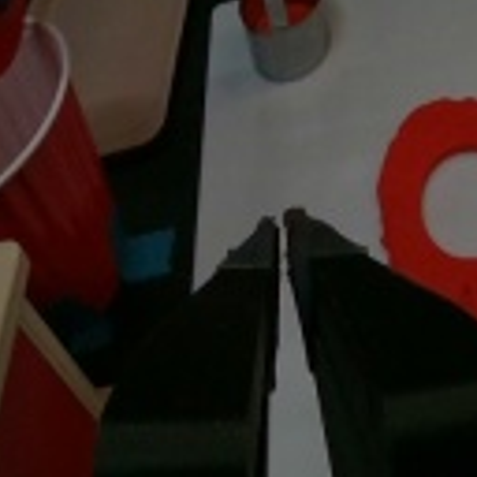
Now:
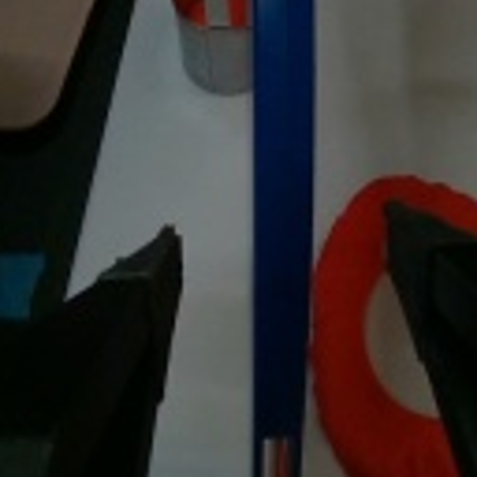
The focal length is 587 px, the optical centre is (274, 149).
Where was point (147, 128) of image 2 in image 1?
[235, 121]
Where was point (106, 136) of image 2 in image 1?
[205, 134]
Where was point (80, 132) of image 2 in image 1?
[185, 138]
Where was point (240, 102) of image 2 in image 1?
[305, 83]
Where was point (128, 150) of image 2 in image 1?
[224, 140]
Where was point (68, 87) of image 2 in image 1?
[171, 109]
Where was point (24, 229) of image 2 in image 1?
[156, 214]
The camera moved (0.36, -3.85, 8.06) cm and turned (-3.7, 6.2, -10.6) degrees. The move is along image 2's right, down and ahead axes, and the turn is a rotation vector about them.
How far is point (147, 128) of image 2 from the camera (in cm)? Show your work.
Same point in image 1: (235, 121)
Lens distortion: small, but non-square pixels can throw off triangulation
Depth ≈ 29.8 cm
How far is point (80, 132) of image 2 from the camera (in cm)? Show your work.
Same point in image 1: (185, 138)
Lens distortion: small
Corrected for the turn = (185, 138) rotated by (3.7, -6.2, 10.6) degrees = (126, 77)
Parallax in y = 77 - 132 = -55 px
Pixels from centre = 77 - 149 = -72 px
Depth = (focal length * move down - pixels from centre * move ahead) / parallax = (587 * (-3.85) - (-72) * 8.06) / (-55) = (-2259.95 - (-580.32)) / (-55) = -1679.63 / (-55) = 30.5 cm
